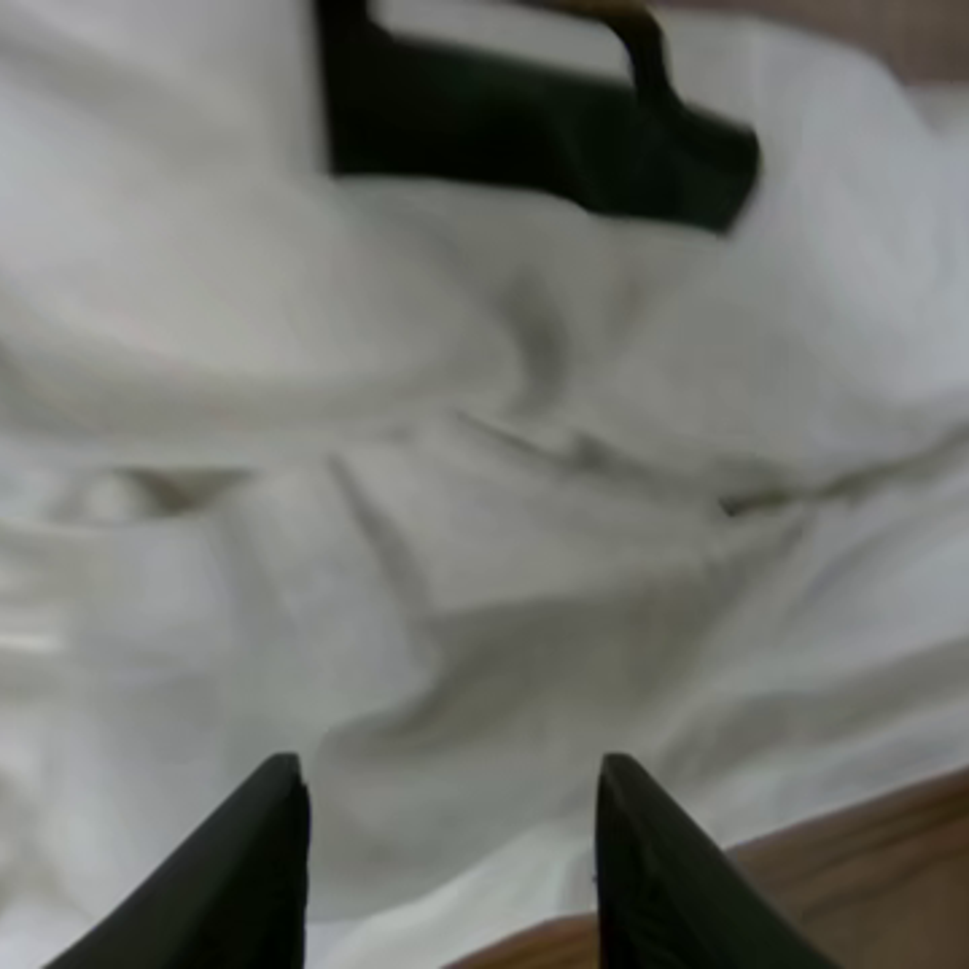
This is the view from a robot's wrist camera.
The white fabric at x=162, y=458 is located 3 inches from the end effector's fingertips.
